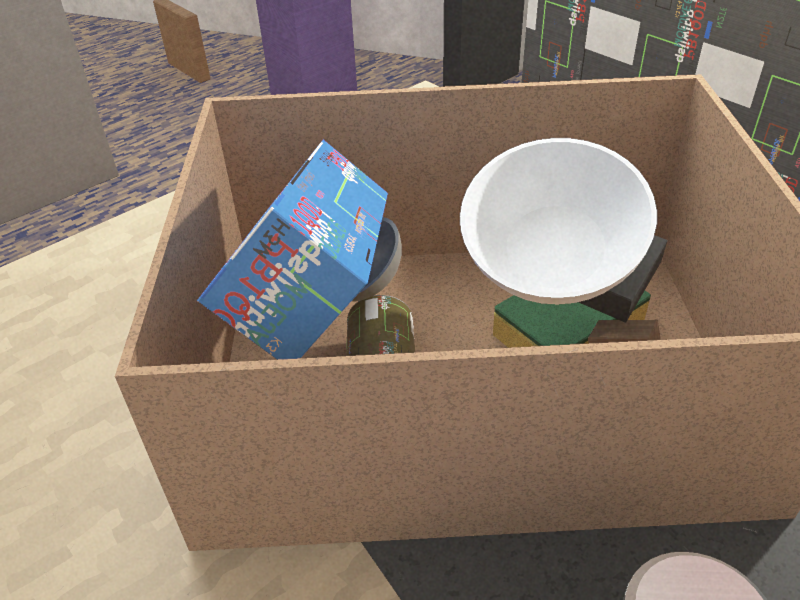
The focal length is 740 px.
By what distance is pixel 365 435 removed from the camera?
0.414m

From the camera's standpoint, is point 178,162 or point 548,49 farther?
point 178,162

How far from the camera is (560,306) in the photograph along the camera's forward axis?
0.598 m

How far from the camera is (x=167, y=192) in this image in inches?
94.53

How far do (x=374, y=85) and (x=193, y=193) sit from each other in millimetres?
2521

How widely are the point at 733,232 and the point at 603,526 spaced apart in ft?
0.770

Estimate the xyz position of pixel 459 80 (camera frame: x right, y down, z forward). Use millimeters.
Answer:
(219, -808, 2736)

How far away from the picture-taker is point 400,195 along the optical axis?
25.96 inches

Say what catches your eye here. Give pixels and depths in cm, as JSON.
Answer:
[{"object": "bowl", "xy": [558, 220], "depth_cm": 51.5}]

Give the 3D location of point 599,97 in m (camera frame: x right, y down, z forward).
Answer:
(0.162, -0.165, 0.604)

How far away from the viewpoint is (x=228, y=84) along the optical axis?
2.968m

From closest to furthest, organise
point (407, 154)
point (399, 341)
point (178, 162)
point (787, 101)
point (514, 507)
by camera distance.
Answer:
point (514, 507)
point (399, 341)
point (407, 154)
point (787, 101)
point (178, 162)

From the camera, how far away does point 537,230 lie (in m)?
0.514

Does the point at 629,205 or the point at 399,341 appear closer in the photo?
the point at 629,205

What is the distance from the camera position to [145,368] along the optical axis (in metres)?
0.377

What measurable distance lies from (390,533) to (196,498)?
0.413 feet

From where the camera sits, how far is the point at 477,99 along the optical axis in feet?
1.971

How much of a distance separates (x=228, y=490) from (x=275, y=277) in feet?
0.450
